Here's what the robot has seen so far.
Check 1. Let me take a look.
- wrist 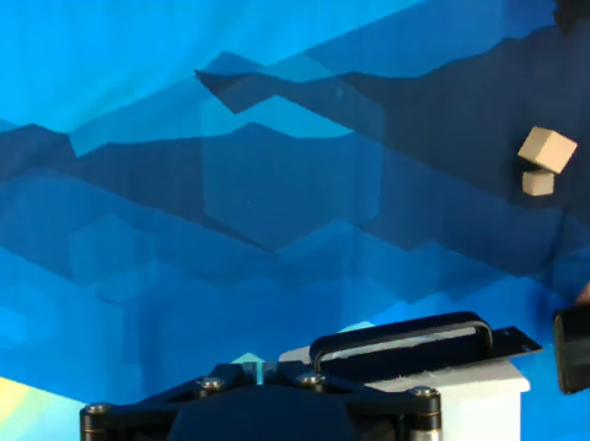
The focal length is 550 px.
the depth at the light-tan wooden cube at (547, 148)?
52.0 centimetres
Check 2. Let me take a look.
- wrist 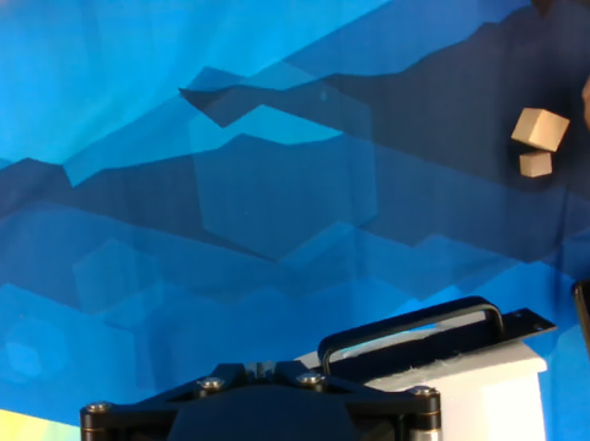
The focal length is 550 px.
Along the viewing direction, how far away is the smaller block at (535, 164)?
53.6 centimetres
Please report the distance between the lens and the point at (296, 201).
52.9 centimetres
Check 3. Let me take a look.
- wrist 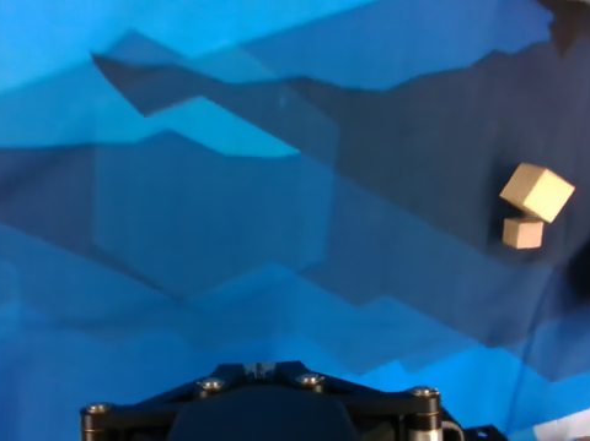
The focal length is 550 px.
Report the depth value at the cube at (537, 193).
41.4 centimetres
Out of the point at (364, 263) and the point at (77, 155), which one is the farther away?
the point at (364, 263)
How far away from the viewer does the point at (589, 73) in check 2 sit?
54.2 centimetres
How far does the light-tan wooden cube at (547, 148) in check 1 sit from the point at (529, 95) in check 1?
5.4 centimetres
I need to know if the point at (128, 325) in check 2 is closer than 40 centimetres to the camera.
no
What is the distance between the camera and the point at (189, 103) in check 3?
37.7 centimetres
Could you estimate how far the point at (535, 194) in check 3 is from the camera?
41.4 centimetres
